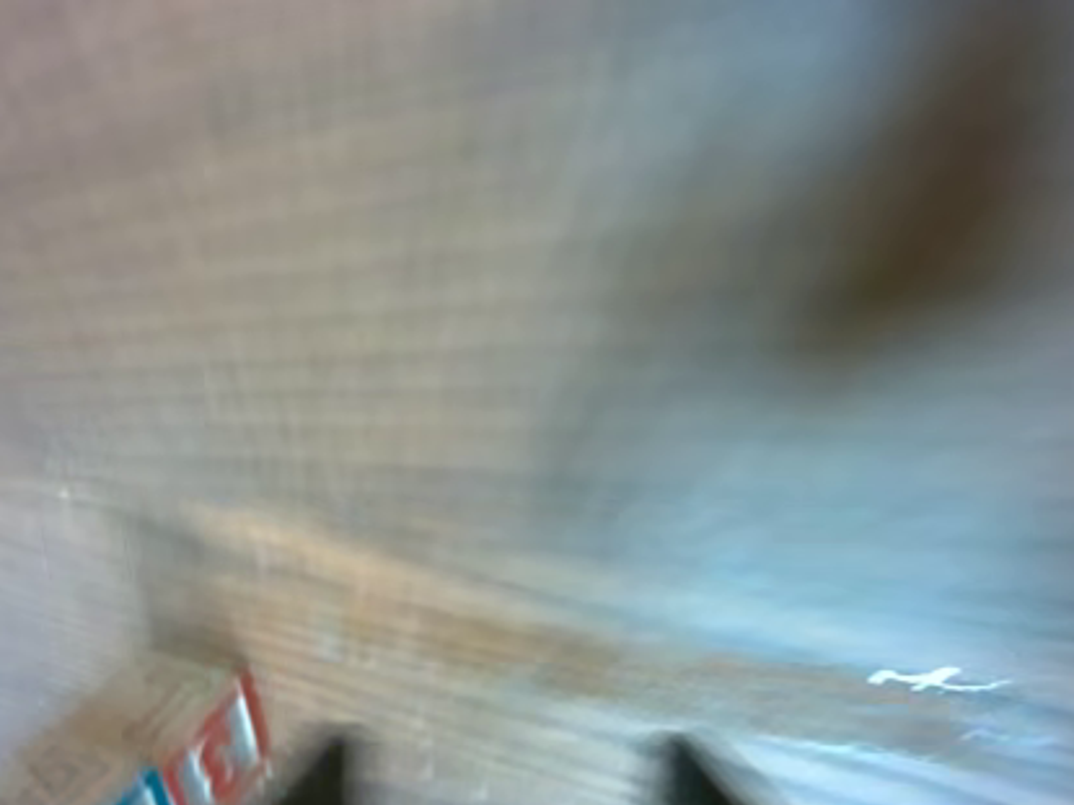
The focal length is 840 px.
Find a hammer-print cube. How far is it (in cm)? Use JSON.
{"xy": [177, 713], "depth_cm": 18.7}
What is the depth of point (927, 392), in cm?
10.9
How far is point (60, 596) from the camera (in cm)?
21.4
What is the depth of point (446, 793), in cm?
19.1
